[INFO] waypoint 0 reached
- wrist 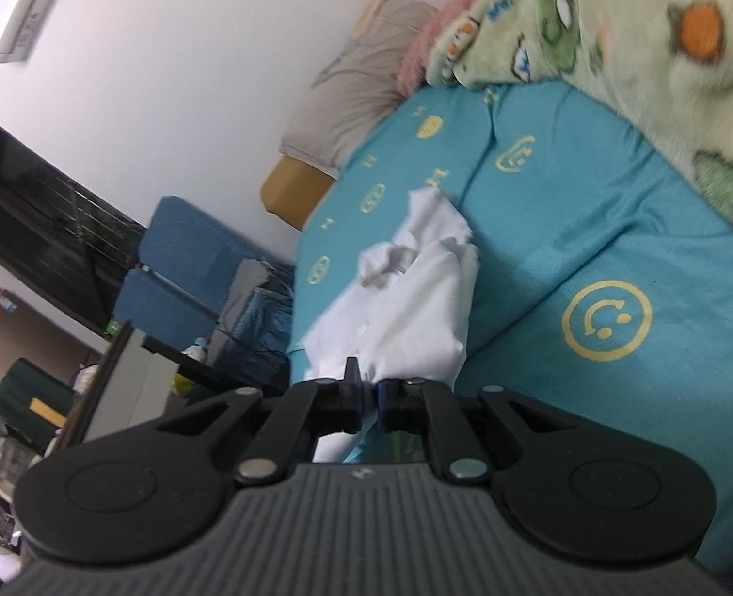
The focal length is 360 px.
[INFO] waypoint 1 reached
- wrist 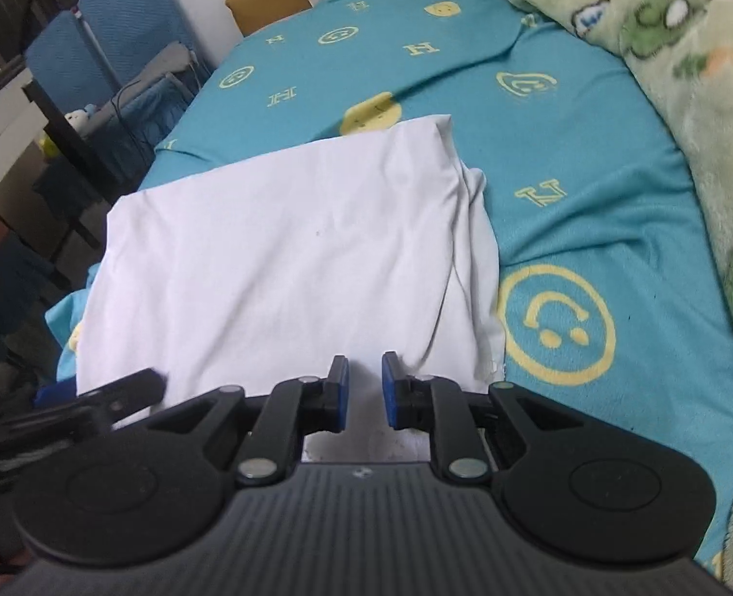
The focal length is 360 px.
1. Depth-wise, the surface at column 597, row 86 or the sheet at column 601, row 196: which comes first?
Should be the sheet at column 601, row 196.
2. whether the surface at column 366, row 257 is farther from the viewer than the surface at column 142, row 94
no
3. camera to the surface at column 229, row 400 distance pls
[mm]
Estimated at 83 mm.
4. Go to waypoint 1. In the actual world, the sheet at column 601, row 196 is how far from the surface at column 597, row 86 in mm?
About 212 mm apart.
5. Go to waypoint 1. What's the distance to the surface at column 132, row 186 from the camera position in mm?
Looks like 1002 mm.
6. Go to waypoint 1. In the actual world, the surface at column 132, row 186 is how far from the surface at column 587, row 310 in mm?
~1297 mm
